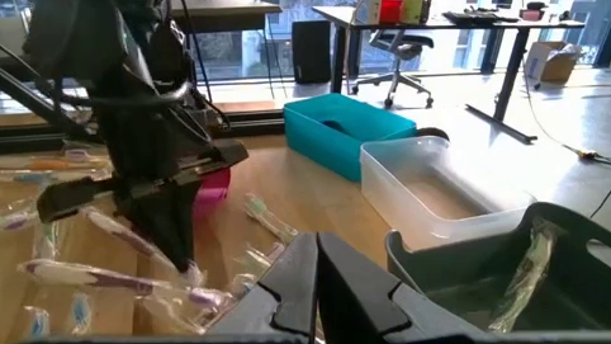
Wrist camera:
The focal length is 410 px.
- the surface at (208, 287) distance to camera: 38.4 centimetres
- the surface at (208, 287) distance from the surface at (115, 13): 24.6 centimetres
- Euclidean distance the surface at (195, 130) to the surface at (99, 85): 7.8 centimetres
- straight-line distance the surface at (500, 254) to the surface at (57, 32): 41.9 centimetres
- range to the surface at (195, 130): 33.3 centimetres
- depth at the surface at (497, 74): 430.7 centimetres
